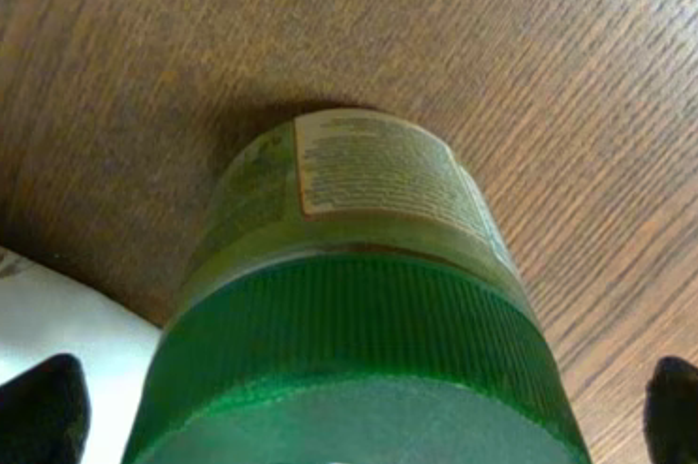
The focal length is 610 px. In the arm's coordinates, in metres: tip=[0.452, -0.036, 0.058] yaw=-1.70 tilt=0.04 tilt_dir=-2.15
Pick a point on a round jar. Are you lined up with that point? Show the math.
Round jar: at (369, 179)
Going straight down, the gripper lands at: (358, 390)
Error right in the image ≈ 0.003 m
Error up in the image ≈ 0.024 m
Image right, in the arm's axes = (cos(yaw), sin(yaw)) = (cos(-1.70), sin(-1.70)) = (-0.129, -0.992)
Image up, in the arm's axes = (-sin(yaw), cos(yaw)) = (0.992, -0.129)
Move = error right × image right + error up × image up = 0.003 × (-0.129, -0.992) + 0.024 × (0.992, -0.129) = (0.023, -0.006) m
Target = tip + move = (0.452, -0.036) + (0.023, -0.006) = (0.475, -0.042) m
Distance to move = √(0.023² + (-0.006)²) = 0.024 m
Lined up (within 0.02 m)? 0.024 ≥ 0.02, so no
